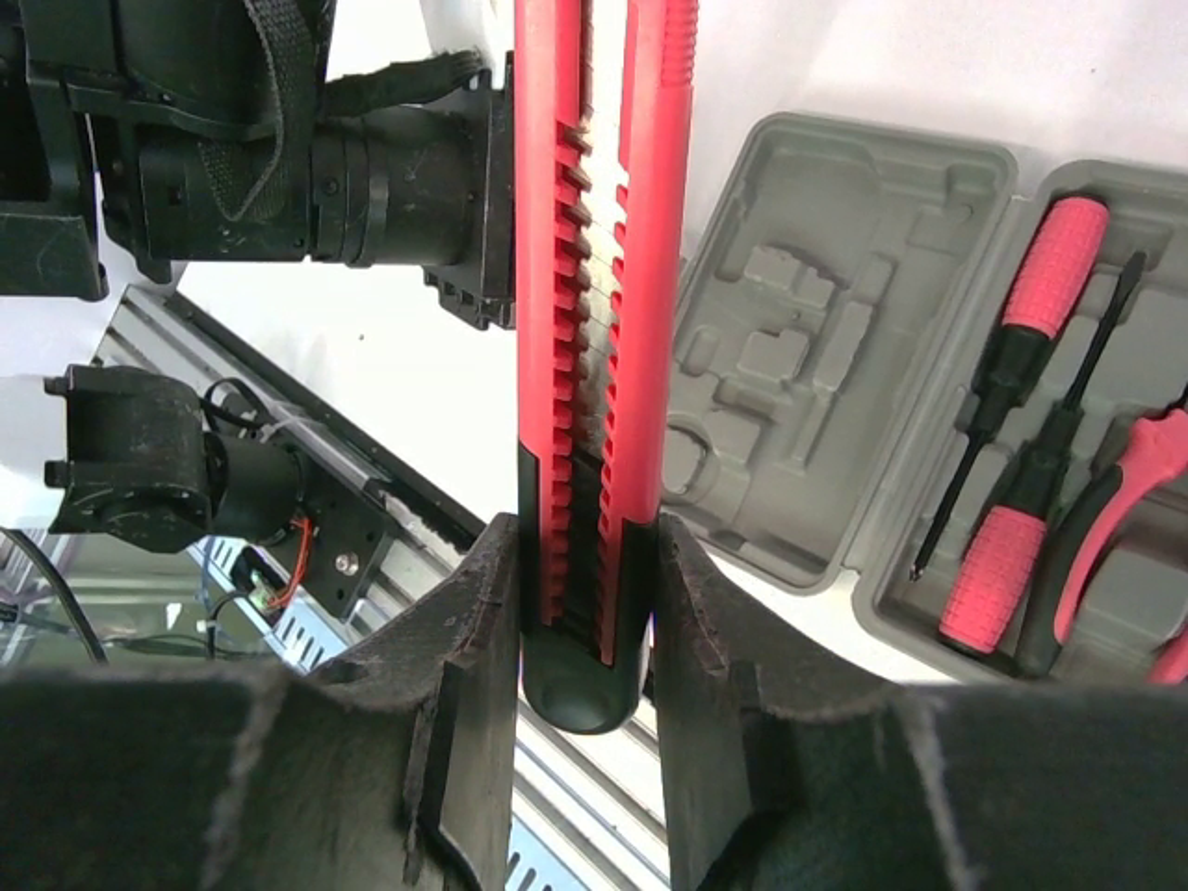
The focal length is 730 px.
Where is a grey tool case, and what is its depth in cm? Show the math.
Position in the image: (851, 270)
Endpoints: (887, 639), (964, 141)
Span in the image = √((964 − 887)² + (639 − 141)²) = 504 px
Real span ≈ 20.7 cm
Distance from the camera = focal length × real span / span in the image = 730 × 20.7 / 504 = 30.0 cm
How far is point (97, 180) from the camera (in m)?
0.212
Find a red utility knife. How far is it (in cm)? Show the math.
Position in the image: (591, 409)
Endpoints: (518, 362), (668, 367)
Span in the image = √((668 − 518)² + (367 − 362)²) = 150 px
Real span ≈ 2.3 cm
Distance from the camera = focal length × real span / span in the image = 730 × 2.3 / 150 = 11.2 cm
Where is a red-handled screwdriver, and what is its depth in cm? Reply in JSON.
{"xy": [1062, 251], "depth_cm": 27.3}
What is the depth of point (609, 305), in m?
0.110
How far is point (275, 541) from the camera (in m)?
0.462
